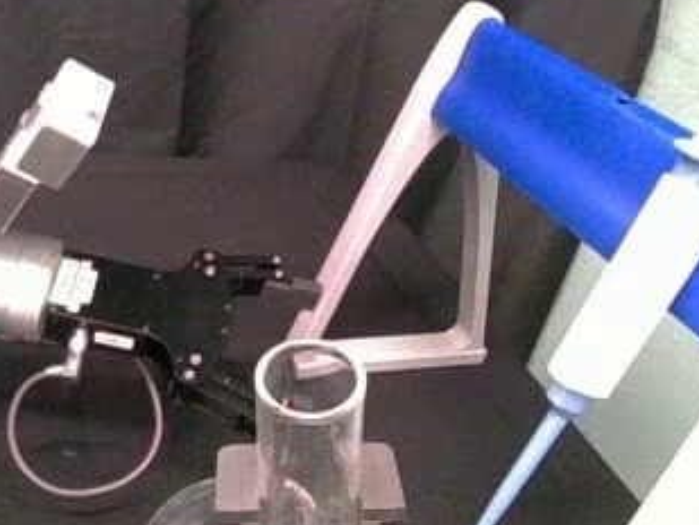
Depth reading at the spot at pixel [145, 281]?
approximately 48.4 centimeters

How far away from the viewer does the spot at pixel [365, 272] sit?
approximately 80.9 centimeters

closer one? the spot at pixel [55, 170] / the spot at pixel [376, 130]
the spot at pixel [55, 170]

Could you check which is nearer to the camera, the spot at pixel [663, 202] or the spot at pixel [44, 313]?
the spot at pixel [663, 202]

What distance is the spot at pixel [10, 254] from the camera at?
approximately 44.7 centimeters

What's the straight distance from the spot at pixel [376, 130] over to the spot at pixel [10, 254]?
approximately 58.4 centimeters

